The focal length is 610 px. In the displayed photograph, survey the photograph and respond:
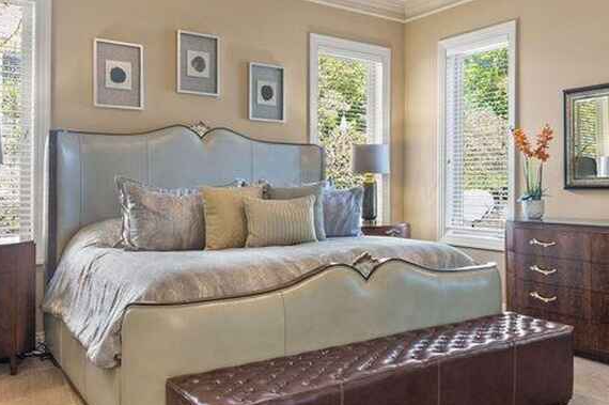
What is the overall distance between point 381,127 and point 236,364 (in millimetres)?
3771

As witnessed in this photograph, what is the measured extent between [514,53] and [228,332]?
3.46 m

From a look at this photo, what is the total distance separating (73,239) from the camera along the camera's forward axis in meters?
4.04

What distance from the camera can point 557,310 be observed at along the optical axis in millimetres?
3827

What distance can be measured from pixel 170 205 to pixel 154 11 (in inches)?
69.4

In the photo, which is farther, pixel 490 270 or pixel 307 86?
pixel 307 86

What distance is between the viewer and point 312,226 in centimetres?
371

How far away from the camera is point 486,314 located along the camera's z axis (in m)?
3.21

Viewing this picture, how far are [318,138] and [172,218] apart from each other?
212 centimetres

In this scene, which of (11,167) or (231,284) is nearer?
(231,284)

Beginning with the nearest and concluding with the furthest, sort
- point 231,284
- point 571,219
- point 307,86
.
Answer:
point 231,284 → point 571,219 → point 307,86

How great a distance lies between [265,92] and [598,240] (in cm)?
282

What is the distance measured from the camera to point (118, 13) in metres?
4.48

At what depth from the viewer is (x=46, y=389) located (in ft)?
11.4

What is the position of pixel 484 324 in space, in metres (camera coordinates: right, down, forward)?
(0.91, 0.61, 3.01)

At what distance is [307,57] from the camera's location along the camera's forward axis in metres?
5.31

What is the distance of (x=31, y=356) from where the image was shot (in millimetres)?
4078

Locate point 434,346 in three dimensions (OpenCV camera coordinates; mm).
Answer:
(572, 626, 2635)

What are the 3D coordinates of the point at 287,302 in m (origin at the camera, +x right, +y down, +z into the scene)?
(-0.06, 0.41, 2.58)

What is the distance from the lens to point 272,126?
5128 mm

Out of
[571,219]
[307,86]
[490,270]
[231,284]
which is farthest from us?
[307,86]

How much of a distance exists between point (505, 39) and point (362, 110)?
1.51 metres
